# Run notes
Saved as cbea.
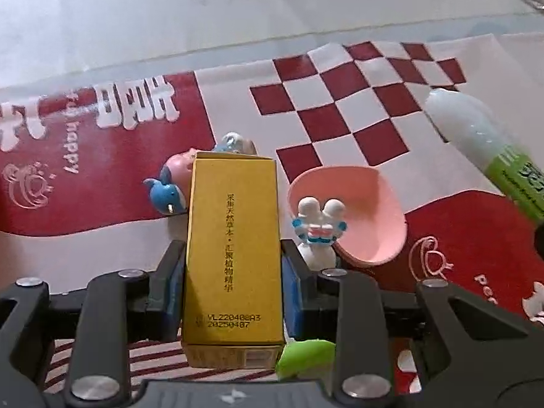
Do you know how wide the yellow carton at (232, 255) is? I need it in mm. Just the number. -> 27
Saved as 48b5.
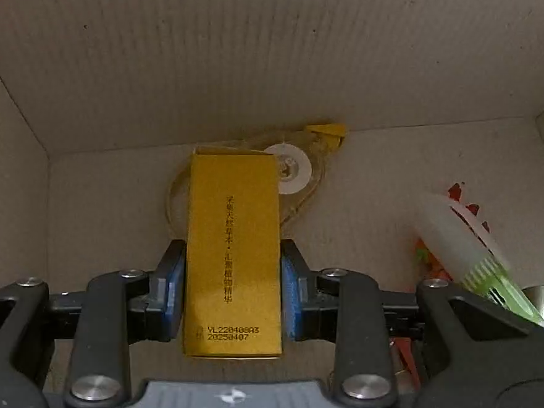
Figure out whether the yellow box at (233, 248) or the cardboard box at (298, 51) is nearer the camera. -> yellow box
